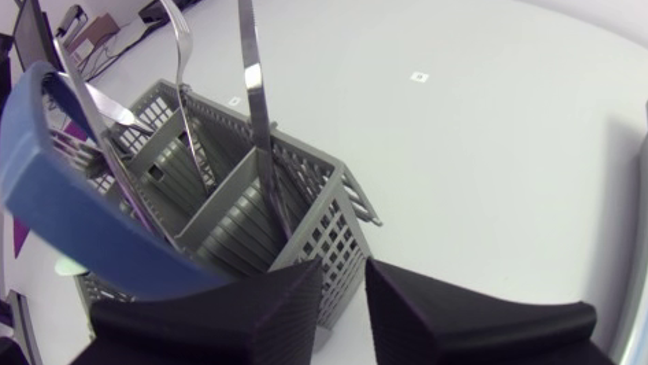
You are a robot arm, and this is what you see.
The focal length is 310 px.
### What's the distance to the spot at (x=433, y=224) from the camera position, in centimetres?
22.6 cm

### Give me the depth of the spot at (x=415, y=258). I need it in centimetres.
21.5 cm

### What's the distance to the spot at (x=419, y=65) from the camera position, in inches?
13.0 in

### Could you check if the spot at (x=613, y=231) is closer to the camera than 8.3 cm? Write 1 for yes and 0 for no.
0

